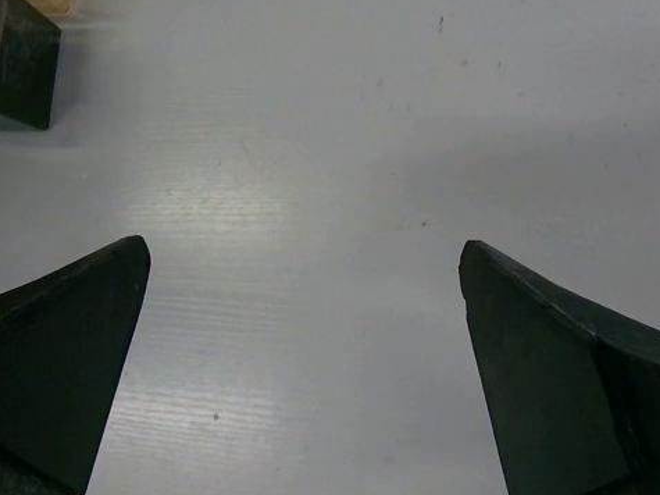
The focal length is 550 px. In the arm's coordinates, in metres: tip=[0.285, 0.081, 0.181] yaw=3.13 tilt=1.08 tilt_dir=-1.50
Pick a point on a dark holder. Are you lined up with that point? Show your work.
Dark holder: pixel (14, 92)
Going straight down, the gripper lands at: (362, 274)
Offset right in the picture ≈ -0.201 m
Offset up in the picture ≈ 0.106 m
Picture right, in the arm's axes = (cos(yaw), sin(yaw)) = (cos(3.13), sin(3.13)) = (-1.000, 0.012)
Picture up, in the arm's axes = (-sin(yaw), cos(yaw)) = (-0.012, -1.000)
Move = offset right × picture right + offset up × picture up = -0.201 × (-1.000, 0.012) + 0.106 × (-0.012, -1.000) = (0.200, -0.108) m
Target = tip + move = (0.285, 0.081) + (0.200, -0.108) = (0.485, -0.027) m
Length of the move = √(0.200² + (-0.108)²) = 0.227 m
Lined up (within 0.02 m)? 0.227 ≥ 0.02, so no
